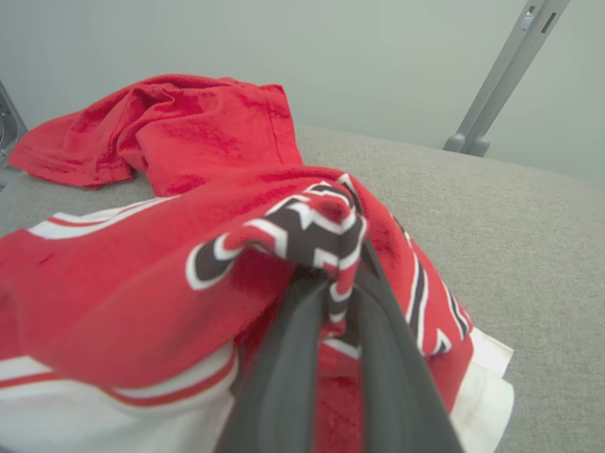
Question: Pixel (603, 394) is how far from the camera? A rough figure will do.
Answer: Maybe 19 cm.

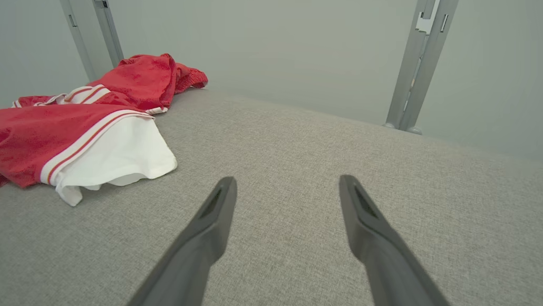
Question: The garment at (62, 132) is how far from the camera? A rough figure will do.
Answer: Maybe 30 cm.

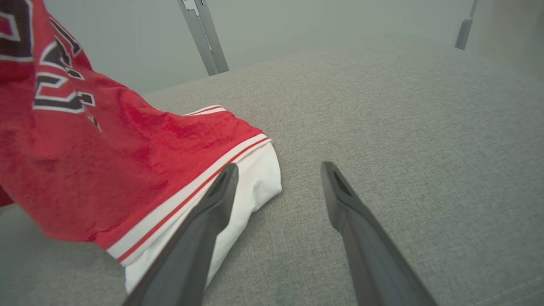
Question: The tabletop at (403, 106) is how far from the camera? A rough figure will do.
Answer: Maybe 24 cm.

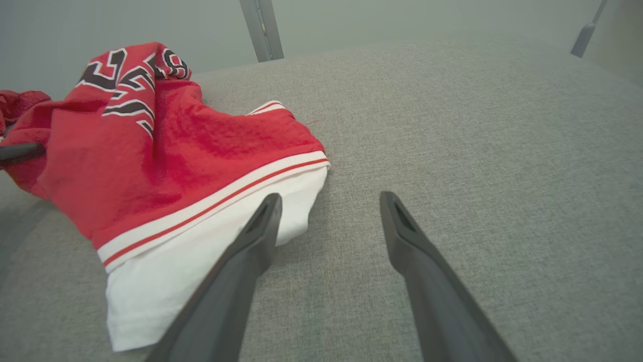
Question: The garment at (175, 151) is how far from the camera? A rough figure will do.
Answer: Maybe 19 cm.

